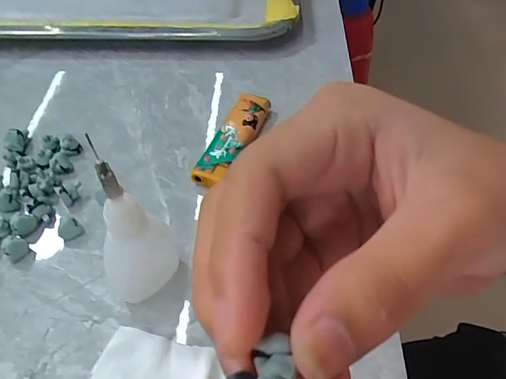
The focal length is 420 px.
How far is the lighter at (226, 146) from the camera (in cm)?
26.5
